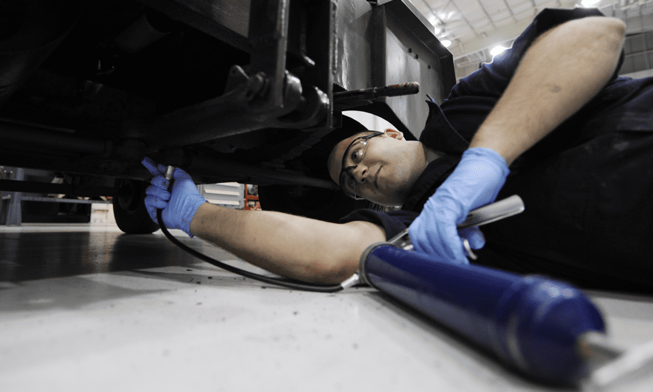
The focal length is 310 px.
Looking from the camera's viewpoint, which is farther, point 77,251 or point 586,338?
point 77,251

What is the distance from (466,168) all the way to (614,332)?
392 millimetres

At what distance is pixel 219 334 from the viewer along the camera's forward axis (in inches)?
17.3

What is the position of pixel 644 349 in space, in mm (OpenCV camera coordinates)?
(247, 119, 242)

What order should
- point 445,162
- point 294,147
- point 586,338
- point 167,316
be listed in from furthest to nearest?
1. point 294,147
2. point 445,162
3. point 167,316
4. point 586,338

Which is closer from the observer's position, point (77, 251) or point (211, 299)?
point (211, 299)

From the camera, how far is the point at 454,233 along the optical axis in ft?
2.23

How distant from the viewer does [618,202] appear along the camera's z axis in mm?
657

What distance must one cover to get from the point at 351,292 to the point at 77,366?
0.49 metres

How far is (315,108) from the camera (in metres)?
0.64

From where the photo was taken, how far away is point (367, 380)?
1.06ft

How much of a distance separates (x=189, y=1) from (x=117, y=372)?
61 cm

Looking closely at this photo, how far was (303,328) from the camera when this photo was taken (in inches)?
18.3

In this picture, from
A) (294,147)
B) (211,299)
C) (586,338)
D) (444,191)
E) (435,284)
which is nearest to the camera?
(586,338)

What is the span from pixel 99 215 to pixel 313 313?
4.83m

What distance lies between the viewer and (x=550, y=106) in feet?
2.25

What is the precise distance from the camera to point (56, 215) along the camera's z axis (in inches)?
164

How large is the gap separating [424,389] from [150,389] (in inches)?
10.6

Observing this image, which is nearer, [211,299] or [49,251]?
[211,299]

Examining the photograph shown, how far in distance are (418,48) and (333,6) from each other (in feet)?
3.19

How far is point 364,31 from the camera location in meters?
1.17

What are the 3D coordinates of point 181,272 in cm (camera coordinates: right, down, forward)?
(-44, 23, 95)

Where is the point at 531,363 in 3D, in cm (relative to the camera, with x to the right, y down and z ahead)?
(19, 16, 29)
